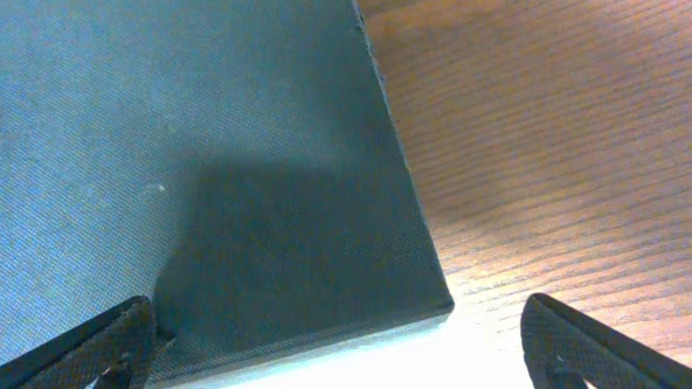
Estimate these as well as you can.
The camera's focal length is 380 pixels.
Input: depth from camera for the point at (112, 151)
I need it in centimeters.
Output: 10.3
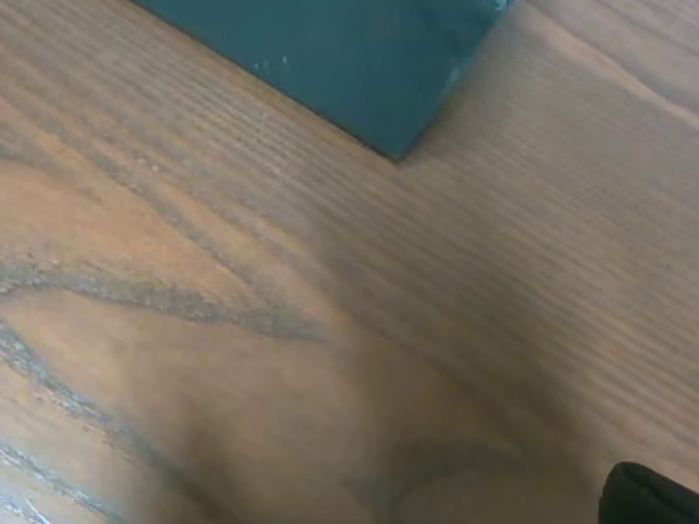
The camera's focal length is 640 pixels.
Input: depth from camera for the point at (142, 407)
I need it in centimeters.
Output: 18.6
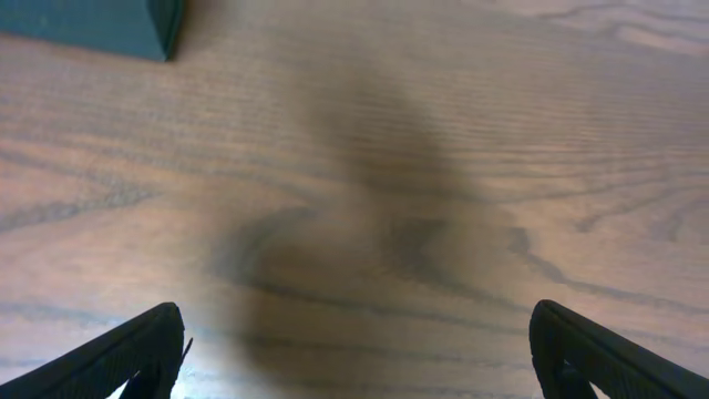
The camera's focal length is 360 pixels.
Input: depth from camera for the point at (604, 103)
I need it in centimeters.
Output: 27.8
